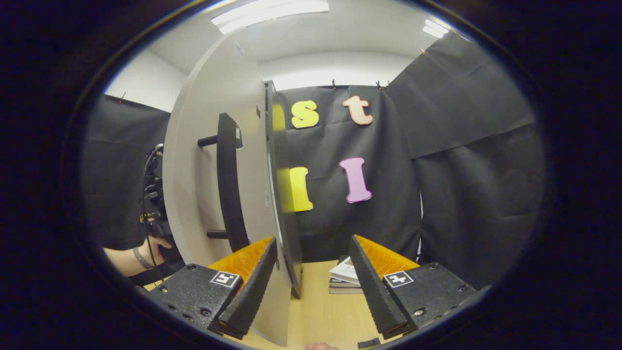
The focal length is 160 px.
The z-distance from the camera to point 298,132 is 43.6cm.
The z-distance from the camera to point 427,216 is 36.0cm.
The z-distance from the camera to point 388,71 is 62.9cm.
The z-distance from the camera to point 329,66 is 62.5cm.
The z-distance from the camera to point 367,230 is 39.6cm.
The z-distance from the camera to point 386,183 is 40.1cm.
